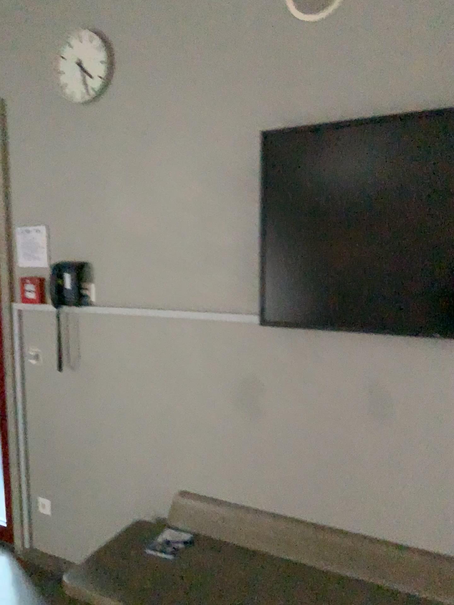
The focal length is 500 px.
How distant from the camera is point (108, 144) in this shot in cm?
231

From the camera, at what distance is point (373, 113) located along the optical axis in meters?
1.76

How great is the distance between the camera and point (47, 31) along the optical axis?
243cm

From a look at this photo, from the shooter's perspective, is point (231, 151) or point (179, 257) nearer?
point (231, 151)

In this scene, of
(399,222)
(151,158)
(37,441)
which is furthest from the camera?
(37,441)

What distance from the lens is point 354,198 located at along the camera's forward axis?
5.69ft

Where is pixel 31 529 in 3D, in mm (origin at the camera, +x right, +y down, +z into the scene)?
(-1075, 1287, 2775)

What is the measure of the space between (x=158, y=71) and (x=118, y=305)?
105 cm

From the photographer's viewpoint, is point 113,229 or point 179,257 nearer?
point 179,257

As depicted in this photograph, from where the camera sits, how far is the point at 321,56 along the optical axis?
1826mm

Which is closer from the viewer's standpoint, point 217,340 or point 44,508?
point 217,340

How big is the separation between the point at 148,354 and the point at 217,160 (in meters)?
0.91

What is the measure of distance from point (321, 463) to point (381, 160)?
1.14m

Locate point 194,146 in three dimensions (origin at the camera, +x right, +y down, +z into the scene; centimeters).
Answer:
(-13, -62, 211)

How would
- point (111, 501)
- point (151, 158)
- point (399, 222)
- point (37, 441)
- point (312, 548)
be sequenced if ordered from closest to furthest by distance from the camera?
point (399, 222)
point (312, 548)
point (151, 158)
point (111, 501)
point (37, 441)

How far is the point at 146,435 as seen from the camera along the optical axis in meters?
2.35

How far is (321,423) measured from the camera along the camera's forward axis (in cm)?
194

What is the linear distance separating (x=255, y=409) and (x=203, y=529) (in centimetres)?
60

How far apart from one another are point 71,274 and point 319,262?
121 centimetres

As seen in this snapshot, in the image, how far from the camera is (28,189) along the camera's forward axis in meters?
2.59

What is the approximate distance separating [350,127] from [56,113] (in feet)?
4.83

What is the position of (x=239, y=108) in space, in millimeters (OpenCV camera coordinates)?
(51, -742, 1997)

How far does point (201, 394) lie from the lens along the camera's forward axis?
2.19m
